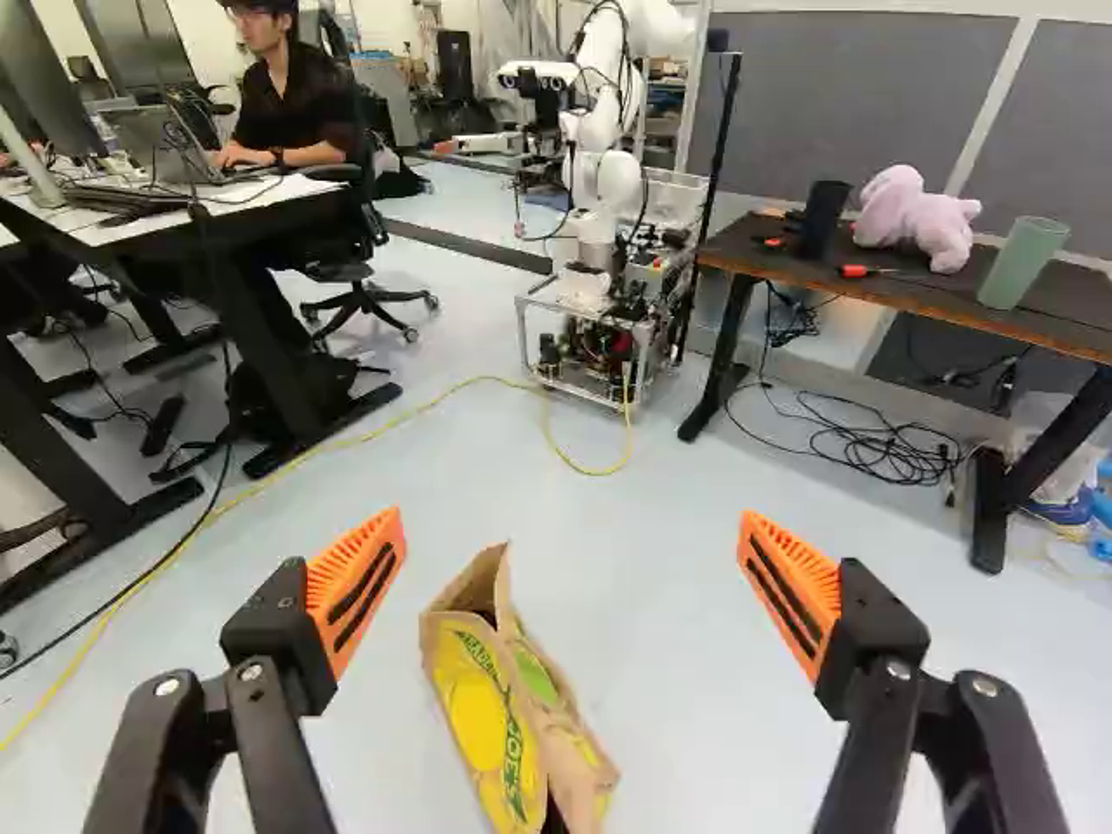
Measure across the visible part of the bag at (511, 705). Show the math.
Real size ~ 23.2 cm
Endpoints: (452, 735), (566, 679)
Size in the image = sqrt((566 - 452)**2 + (735 - 679)**2) = 127 px
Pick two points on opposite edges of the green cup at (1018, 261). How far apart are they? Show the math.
Real size ~ 8.1 cm
Endpoints: (1000, 251), (1039, 272)
Size in the image = sqrt((1039 - 1000)**2 + (272 - 251)**2) = 44 px
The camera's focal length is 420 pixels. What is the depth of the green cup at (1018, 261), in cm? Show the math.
Distance = focal length * real size / size in the image = 420 * 8.1 / 44 = 77.3 cm
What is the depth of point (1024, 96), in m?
0.97
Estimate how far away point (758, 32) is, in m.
1.19
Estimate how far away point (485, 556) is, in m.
0.76
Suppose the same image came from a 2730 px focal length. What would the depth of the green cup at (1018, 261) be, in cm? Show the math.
Distance = focal length * real size / size in the image = 2730 * 8.1 / 44 = 502.6 cm
